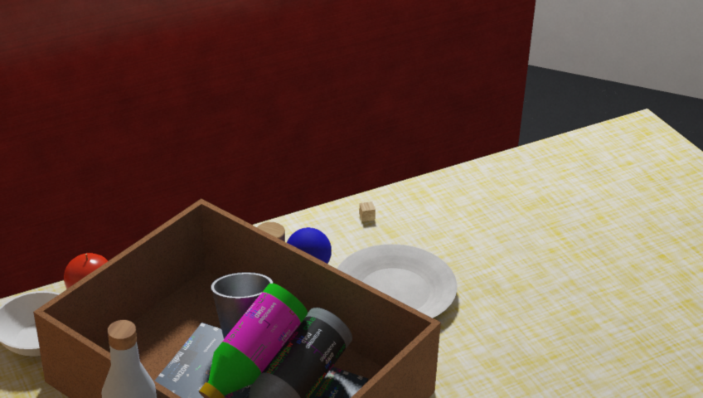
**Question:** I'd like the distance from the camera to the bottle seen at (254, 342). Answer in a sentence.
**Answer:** Looking through the camera, the bottle seen at (254, 342) is about 5.0 feet away.

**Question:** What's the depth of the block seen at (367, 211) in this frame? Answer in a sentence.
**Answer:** Measured from the camera, the block seen at (367, 211) is 6.3 feet away.

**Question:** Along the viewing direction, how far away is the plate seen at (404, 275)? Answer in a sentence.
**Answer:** From the viewpoint of this photo, the plate seen at (404, 275) is 6.0 feet away.

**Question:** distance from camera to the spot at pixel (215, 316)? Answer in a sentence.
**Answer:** The spot at pixel (215, 316) appears at a camera distance of 5.7 feet.

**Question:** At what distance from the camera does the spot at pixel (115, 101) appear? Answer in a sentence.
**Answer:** In this image, the depth of the spot at pixel (115, 101) is roughly 6.9 feet.

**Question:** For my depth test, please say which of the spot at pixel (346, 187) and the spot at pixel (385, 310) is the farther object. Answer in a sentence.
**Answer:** Of the spot at pixel (346, 187) and the spot at pixel (385, 310), the camera is farther from the spot at pixel (346, 187).

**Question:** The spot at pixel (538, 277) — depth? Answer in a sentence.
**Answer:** Looking through the camera, the spot at pixel (538, 277) is about 6.0 feet away.

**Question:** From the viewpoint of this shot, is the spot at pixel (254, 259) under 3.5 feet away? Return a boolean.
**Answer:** false

